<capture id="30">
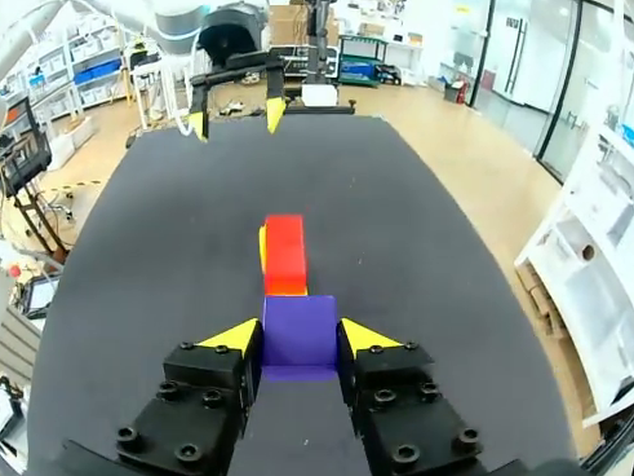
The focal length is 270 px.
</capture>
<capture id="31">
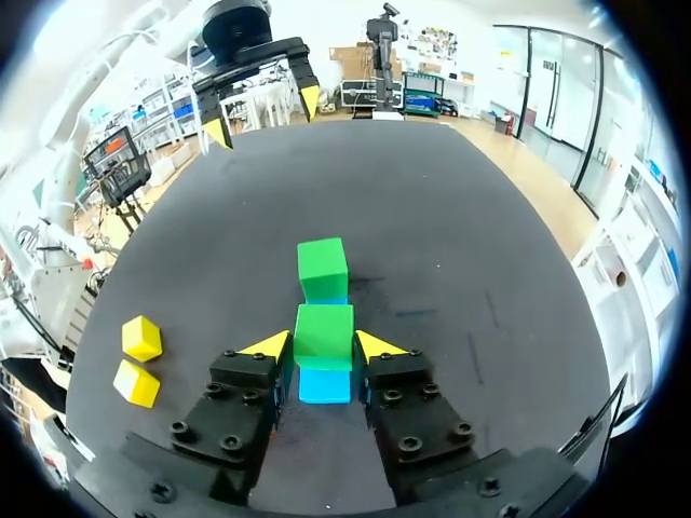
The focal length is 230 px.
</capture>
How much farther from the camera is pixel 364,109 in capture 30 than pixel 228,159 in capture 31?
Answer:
237.6 centimeters.
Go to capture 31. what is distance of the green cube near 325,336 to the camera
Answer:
Approx. 10.5 centimeters.
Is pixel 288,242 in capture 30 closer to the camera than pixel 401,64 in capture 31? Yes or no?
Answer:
Yes.
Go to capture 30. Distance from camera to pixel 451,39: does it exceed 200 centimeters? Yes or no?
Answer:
Yes.
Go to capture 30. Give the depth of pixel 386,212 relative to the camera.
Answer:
Approx. 42.4 centimeters.
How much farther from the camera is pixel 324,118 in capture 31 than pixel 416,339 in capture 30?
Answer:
268.5 centimeters.
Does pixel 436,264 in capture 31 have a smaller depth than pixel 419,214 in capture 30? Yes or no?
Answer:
Yes.
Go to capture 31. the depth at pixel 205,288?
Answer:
Approx. 20.6 centimeters.
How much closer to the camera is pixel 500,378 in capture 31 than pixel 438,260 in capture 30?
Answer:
23.8 centimeters.
